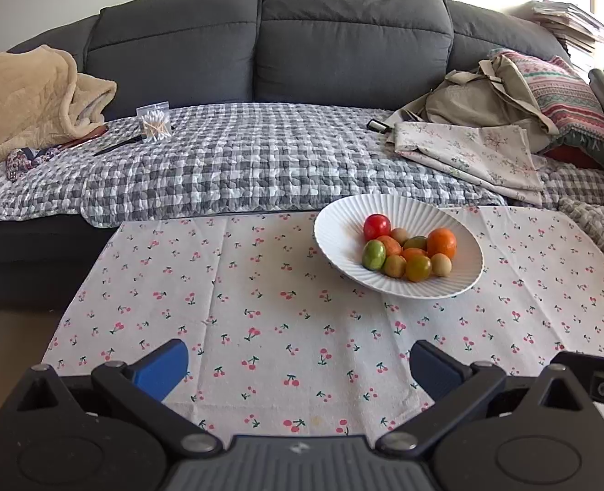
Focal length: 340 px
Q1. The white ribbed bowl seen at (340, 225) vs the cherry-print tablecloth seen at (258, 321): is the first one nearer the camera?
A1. Nope.

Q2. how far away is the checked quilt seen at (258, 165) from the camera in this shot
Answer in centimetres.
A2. 54.7

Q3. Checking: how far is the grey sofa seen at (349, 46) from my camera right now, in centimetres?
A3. 86.9

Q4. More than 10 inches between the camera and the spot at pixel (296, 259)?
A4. Yep.

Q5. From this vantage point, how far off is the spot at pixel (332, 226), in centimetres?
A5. 44.0

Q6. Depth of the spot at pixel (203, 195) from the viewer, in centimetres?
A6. 52.4

